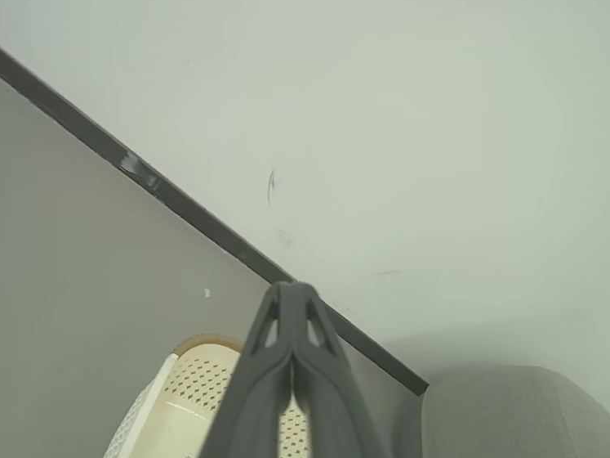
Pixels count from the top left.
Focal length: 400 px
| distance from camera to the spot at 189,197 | 0.689m. |
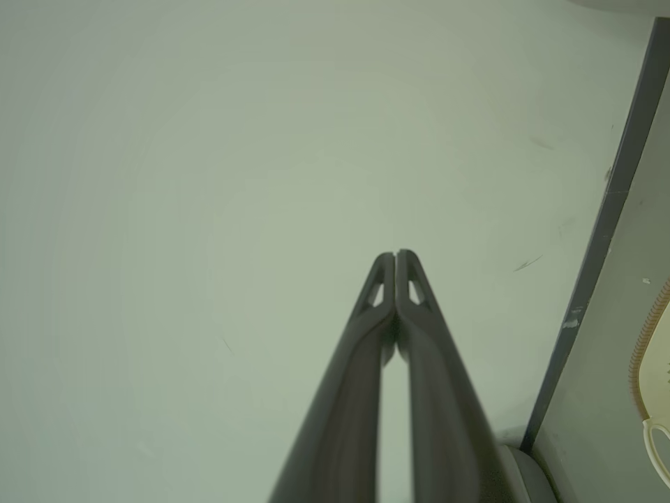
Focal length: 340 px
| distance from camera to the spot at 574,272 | 0.695m. |
